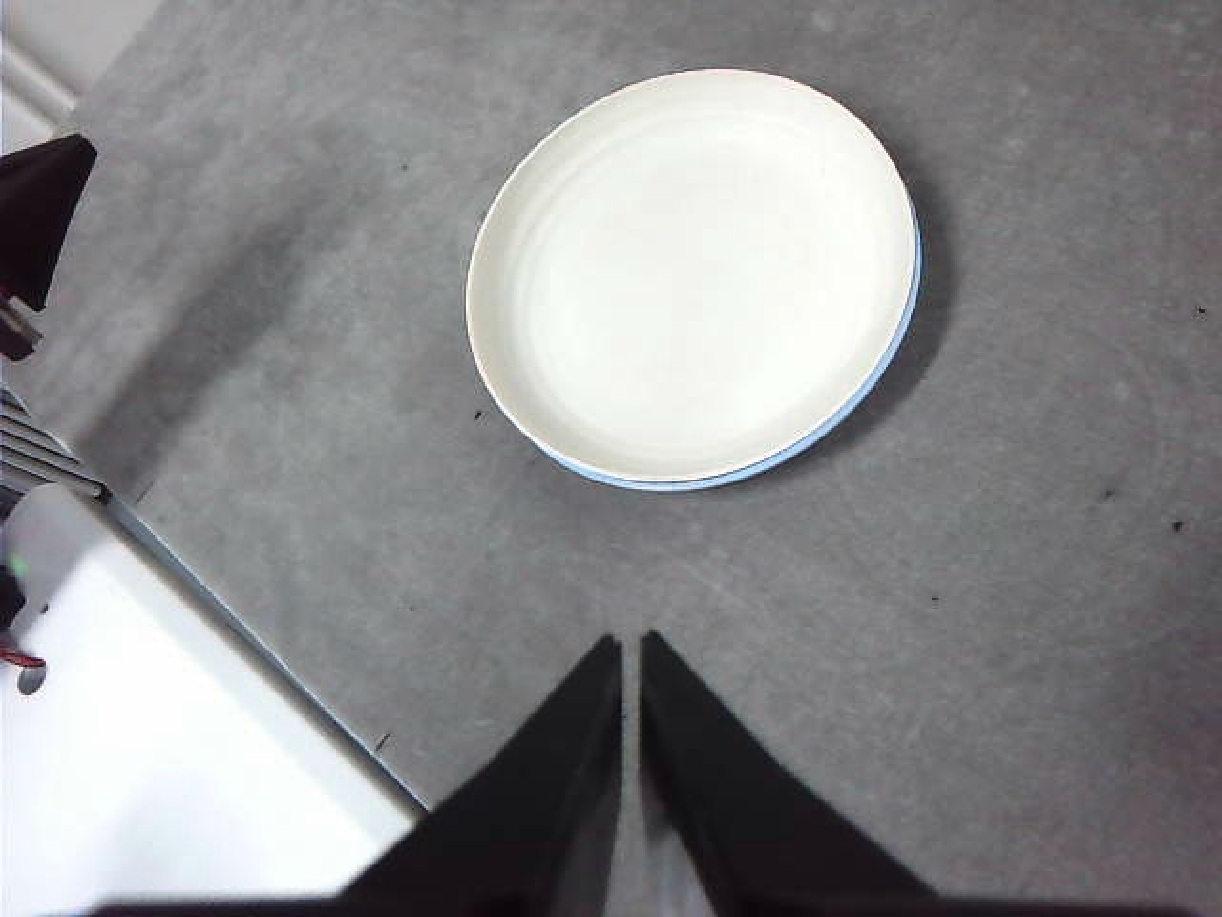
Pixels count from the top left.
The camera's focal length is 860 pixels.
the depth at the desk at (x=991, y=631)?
About 31.5 centimetres from the camera.
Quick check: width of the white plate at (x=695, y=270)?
Best guess: 20.0 centimetres.
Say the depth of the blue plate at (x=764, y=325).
About 38.3 centimetres from the camera.
